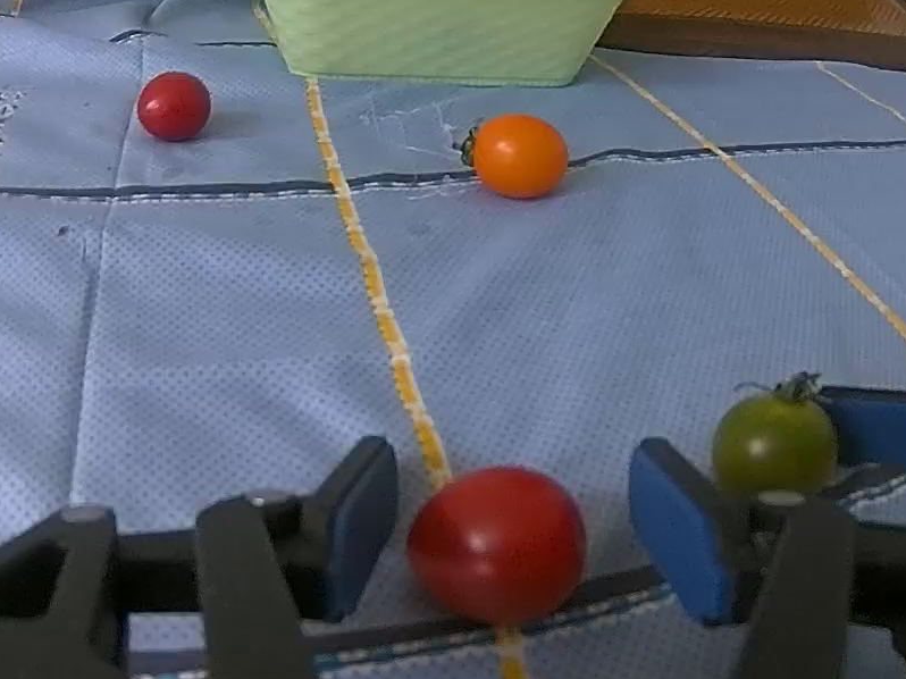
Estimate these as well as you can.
Estimate how far from the lens the orange tomato at (519,156) is. Answer in cm. Reply in plain English. -> Approximately 26.2 cm.
The orange tomato at (519,156): how wide, in cm? Reply in plain English. -> About 2.9 cm across.
I'd like to know which is nearer the camera: the round red tomato at (494,545) or the light green plastic basket. Reply in plain English. -> The round red tomato.
